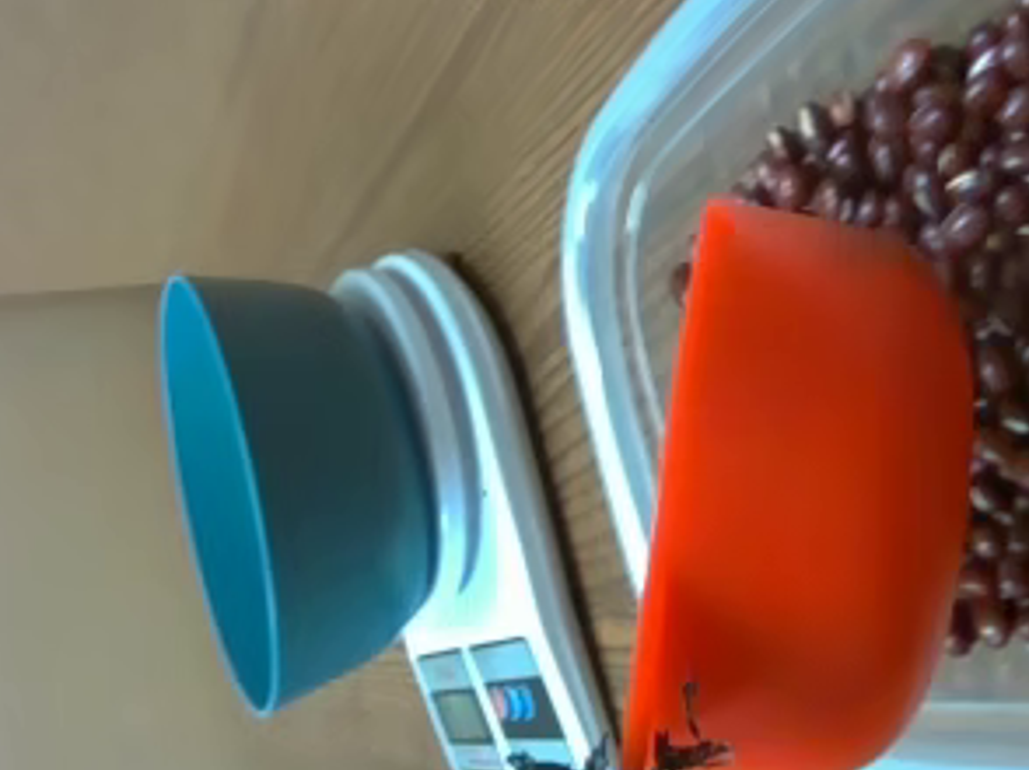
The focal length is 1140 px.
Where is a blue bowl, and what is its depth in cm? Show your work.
Position in the image: (306, 488)
Endpoints: (258, 280), (344, 670)
Apparent size = sqrt((344 - 258)**2 + (670 - 280)**2) = 399 px
Real size ~ 14.0 cm
Distance = focal length * real size / apparent size = 1140 * 14.0 / 399 = 40.0 cm
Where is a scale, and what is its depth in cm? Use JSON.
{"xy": [491, 638], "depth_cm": 42.5}
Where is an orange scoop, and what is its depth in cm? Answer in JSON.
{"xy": [810, 523], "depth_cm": 10.4}
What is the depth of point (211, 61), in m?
0.720
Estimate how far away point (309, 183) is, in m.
0.623
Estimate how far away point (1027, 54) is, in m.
0.158
